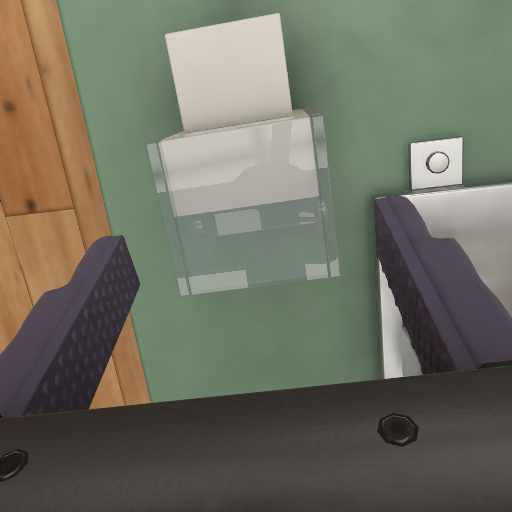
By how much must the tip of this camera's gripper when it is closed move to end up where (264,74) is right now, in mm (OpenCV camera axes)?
(5, -56, 3)

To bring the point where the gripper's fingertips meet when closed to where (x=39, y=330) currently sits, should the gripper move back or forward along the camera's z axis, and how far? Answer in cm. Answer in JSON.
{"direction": "back", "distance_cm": 4.2}

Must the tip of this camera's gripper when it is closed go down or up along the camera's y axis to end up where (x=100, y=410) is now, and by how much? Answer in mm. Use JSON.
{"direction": "down", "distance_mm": 26}

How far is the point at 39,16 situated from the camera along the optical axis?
35.69 inches

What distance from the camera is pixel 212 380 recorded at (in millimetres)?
262

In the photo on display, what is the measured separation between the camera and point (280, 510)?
5.1 centimetres

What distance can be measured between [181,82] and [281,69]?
0.111ft

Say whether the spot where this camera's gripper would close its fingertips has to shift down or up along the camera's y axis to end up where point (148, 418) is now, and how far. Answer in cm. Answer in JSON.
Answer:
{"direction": "down", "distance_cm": 2.6}

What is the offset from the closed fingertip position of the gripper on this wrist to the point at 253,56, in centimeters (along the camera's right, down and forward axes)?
(0.1, -6.1, 0.2)

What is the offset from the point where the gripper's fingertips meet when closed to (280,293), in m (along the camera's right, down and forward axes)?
(0.014, 0.023, 0.090)

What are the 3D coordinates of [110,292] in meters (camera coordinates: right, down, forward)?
(-0.042, 0.010, 0.135)

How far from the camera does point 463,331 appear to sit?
8.7 centimetres

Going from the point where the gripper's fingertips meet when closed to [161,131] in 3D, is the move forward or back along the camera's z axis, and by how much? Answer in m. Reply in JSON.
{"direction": "forward", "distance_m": 0.067}

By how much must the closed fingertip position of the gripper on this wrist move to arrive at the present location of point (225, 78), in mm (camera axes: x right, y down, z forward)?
(-8, -55, 4)

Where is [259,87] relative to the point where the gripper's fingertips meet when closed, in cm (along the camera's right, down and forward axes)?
(0.3, -5.2, 0.5)

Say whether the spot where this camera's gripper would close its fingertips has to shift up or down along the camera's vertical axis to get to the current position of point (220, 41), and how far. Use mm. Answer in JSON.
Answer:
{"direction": "up", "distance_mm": 66}

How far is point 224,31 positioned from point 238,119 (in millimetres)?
28

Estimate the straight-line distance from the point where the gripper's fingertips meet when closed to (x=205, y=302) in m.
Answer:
0.101

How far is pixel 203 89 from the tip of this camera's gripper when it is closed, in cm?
5.5

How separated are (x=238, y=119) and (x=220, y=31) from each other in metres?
0.028
